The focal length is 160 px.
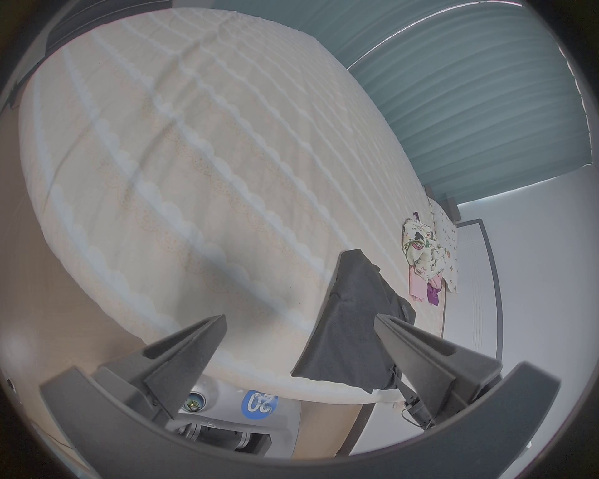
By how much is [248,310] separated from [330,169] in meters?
0.27

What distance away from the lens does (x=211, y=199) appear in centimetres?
14.7

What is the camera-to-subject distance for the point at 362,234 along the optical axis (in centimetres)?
30.7

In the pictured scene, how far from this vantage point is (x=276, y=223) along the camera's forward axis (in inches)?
7.52

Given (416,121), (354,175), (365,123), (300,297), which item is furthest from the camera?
(416,121)

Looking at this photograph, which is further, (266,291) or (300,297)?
(300,297)

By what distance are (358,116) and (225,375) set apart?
0.75 metres

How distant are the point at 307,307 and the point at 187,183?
0.19m

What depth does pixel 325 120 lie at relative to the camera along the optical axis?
12.61 inches

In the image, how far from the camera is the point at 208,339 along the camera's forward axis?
68 millimetres

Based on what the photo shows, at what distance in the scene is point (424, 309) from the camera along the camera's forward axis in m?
0.55

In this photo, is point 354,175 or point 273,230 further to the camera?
point 354,175

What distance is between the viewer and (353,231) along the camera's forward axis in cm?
29.1

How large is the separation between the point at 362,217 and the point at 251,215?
236mm

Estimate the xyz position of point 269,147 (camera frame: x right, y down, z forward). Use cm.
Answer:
(-4.0, -12.7, 20.5)

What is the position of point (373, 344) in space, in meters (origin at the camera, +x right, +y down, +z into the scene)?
(0.132, 0.183, 0.239)

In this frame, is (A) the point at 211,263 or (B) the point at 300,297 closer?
(A) the point at 211,263

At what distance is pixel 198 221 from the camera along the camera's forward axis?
0.449 ft

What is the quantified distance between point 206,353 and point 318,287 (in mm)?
165

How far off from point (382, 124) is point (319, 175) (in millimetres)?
868

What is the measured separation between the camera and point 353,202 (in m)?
0.31

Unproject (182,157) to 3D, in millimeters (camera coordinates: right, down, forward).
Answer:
(-117, -83, 133)

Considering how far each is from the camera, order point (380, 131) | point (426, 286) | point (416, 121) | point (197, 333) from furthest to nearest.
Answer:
point (416, 121) → point (380, 131) → point (426, 286) → point (197, 333)
